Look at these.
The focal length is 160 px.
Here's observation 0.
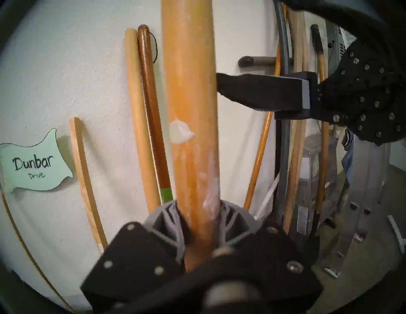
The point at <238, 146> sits 64cm from the camera.
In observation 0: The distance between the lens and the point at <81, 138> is 35cm.
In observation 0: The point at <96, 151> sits 39cm from the camera.
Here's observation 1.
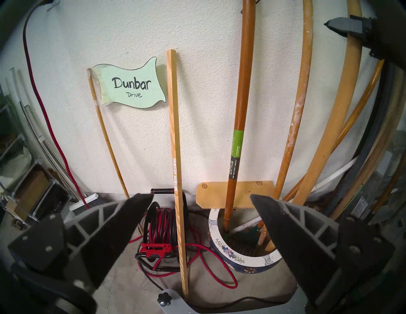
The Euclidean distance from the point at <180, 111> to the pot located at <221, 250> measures 54cm.
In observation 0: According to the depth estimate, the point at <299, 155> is 64cm from the camera.
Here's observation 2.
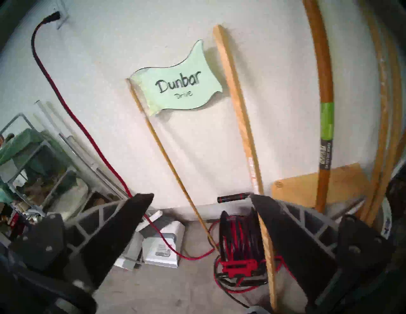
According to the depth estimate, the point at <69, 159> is 68cm from the camera.
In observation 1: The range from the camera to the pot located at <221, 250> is 56cm.
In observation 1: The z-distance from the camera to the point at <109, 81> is 45cm.
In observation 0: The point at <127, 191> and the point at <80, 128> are 23cm apart.
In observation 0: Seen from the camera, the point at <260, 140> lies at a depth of 54cm.
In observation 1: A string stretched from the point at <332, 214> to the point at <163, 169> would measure 82cm.
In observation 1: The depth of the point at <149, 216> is 71cm.
